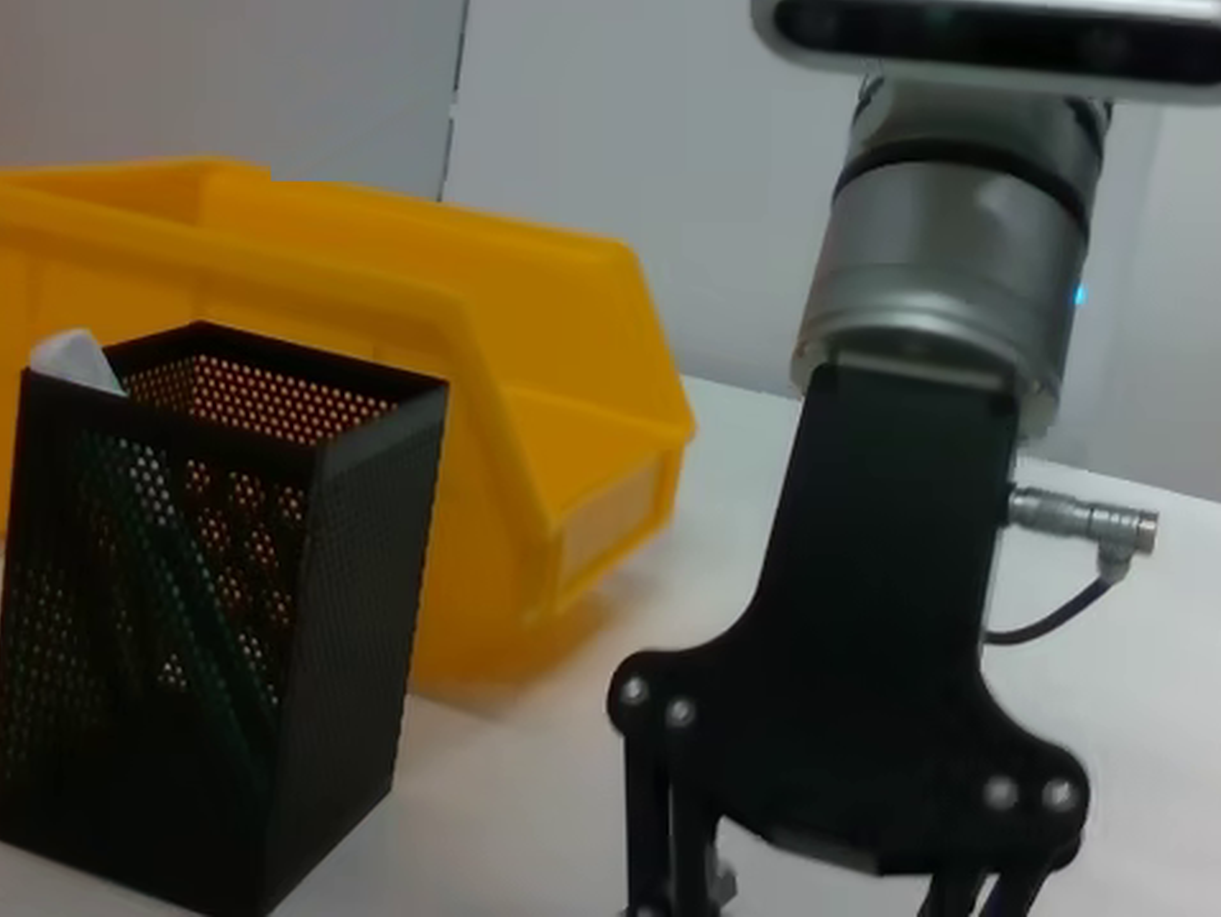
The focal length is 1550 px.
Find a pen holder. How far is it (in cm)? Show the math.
Pixel: (203, 716)
Opposite edges: (1, 594), (412, 646)
Size in pixels = √((412 − 1)² + (646 − 594)²) = 414 px
Actual size ≈ 9.6 cm
Depth = focal length × actual size ÷ size in pixels = 1550 × 9.6 ÷ 414 = 35.9 cm
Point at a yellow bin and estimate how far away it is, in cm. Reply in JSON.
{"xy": [473, 384], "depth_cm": 42.9}
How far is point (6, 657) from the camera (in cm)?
34.5
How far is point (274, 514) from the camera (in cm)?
31.9
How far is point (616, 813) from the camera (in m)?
0.405
